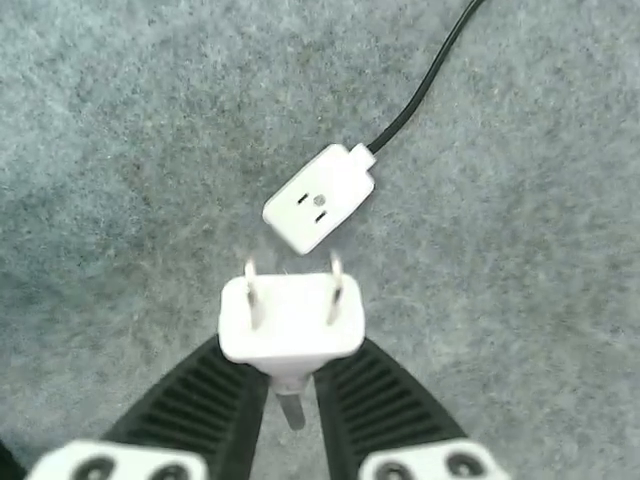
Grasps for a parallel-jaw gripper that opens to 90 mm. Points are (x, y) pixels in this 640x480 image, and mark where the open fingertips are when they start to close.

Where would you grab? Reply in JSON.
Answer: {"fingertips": [[285, 149], [358, 227]]}

